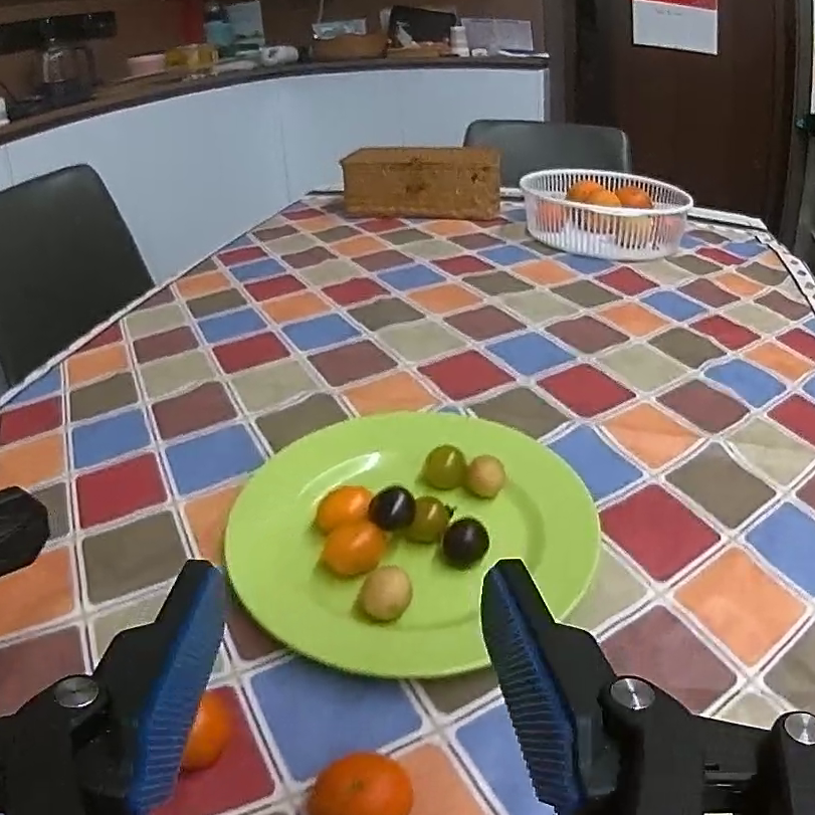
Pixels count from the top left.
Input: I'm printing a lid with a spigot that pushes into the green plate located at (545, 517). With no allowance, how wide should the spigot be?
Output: 7.6 inches.
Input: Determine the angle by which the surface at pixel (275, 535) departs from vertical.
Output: 71 degrees.
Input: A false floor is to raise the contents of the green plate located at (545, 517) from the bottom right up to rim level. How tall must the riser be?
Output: 0.6 inches.
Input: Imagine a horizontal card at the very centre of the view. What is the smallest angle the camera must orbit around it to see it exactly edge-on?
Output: 33 degrees.
